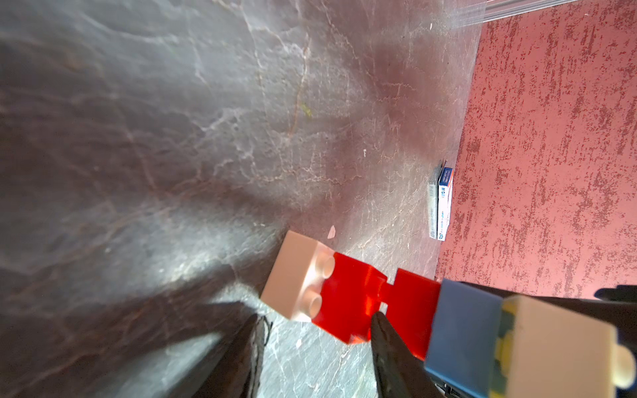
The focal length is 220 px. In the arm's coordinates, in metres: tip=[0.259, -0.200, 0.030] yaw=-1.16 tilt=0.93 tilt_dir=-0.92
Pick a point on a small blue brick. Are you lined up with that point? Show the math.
Small blue brick: at (465, 325)
Where the gripper would land if it went straight down: (316, 324)
Gap right in the image ≈ 0.023 m
Gap up in the image ≈ 0.011 m
Image right, in the arm's axes = (cos(yaw), sin(yaw)) = (cos(-1.16), sin(-1.16)) = (0.399, -0.917)
Image up, in the arm's axes = (-sin(yaw), cos(yaw)) = (0.917, 0.399)
Move = gap right * image right + gap up * image up = 0.023 * (0.399, -0.917) + 0.011 * (0.917, 0.399) = (0.019, -0.017) m
New position = tip + move = (0.259, -0.200) + (0.019, -0.017) = (0.278, -0.217) m
Distance to move = sqrt(0.019^2 + (-0.017)^2) = 0.025 m
Lined up (within 0.02 m)? 0.025 >= 0.02, so no
